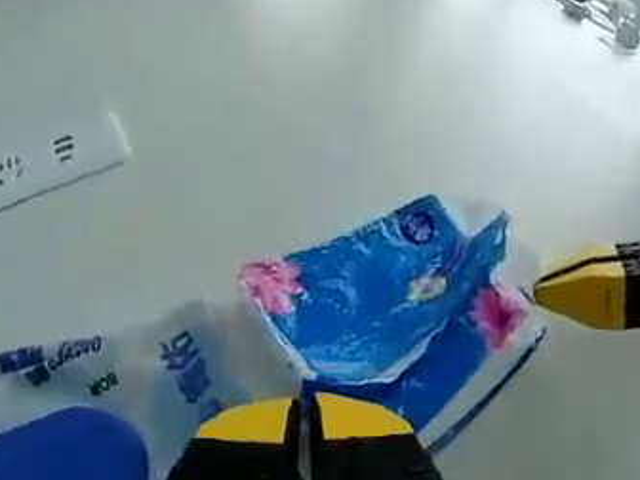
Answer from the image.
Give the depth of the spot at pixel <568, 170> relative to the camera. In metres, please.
around 0.285 m

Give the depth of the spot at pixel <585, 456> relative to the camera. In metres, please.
around 0.150 m

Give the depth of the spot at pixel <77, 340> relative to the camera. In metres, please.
around 0.146 m

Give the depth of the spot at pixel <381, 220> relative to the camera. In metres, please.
around 0.218 m

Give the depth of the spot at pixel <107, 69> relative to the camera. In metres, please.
around 0.276 m

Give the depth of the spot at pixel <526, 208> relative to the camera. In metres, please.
around 0.247 m

